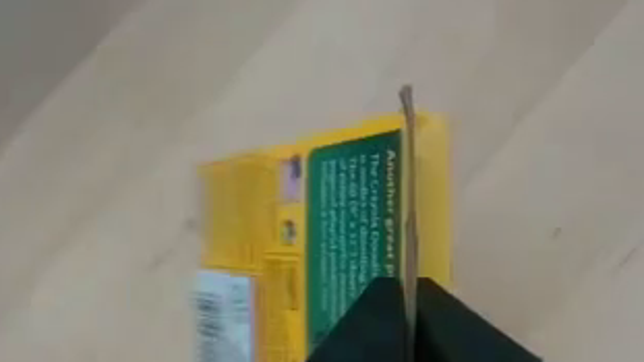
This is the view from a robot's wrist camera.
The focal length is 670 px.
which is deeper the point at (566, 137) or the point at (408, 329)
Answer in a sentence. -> The point at (566, 137) is further.
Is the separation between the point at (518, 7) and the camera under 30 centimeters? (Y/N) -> Y
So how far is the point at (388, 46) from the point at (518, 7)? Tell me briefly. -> roughly 5.0 centimeters
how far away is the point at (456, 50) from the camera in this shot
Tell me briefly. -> Roughly 24.6 centimeters from the viewpoint.
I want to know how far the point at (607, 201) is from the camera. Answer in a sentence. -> The point at (607, 201) sits about 23.3 centimeters away.
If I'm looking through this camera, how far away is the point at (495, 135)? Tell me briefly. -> About 24.0 centimeters from the camera.
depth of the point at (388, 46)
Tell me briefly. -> Roughly 24.8 centimeters from the viewpoint.
